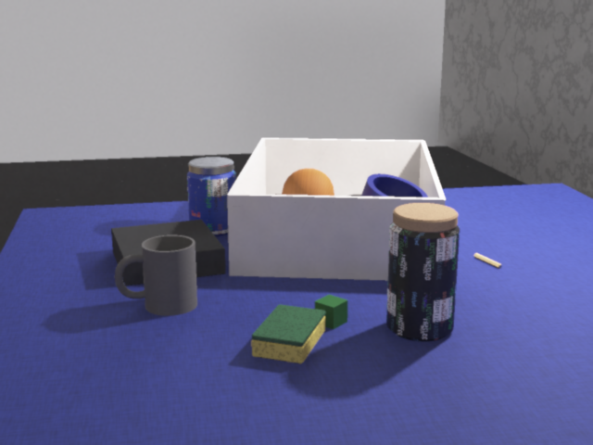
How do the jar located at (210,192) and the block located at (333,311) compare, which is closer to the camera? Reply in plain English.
Going with the block.

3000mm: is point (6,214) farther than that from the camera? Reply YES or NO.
YES

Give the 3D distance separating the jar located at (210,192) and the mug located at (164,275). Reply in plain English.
Approximately 314mm.

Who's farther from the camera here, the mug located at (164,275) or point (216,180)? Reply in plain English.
Point (216,180) is farther.

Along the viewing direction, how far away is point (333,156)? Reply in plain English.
Maybe 1492mm.

